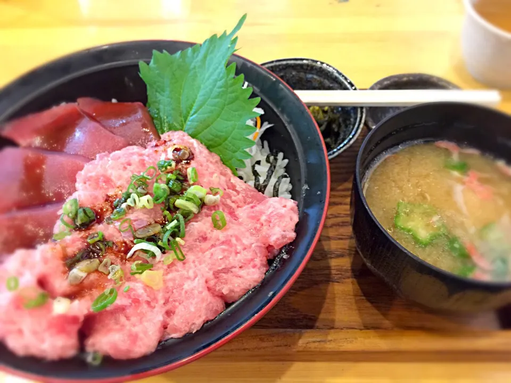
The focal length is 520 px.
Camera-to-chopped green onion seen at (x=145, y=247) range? Approximately 24.5 centimeters.
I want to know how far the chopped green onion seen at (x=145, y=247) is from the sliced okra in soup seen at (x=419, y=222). Approximately 13.4 centimeters.
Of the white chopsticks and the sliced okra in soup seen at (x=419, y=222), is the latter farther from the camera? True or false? False.
